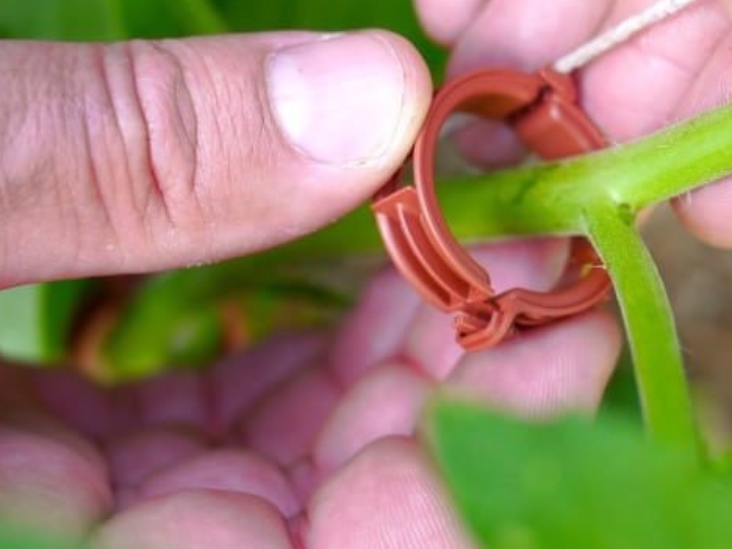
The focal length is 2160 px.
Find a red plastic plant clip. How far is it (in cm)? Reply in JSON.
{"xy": [438, 246], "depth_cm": 23.6}
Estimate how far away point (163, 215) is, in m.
0.226
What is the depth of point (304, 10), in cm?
33.2
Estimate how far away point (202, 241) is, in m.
0.232
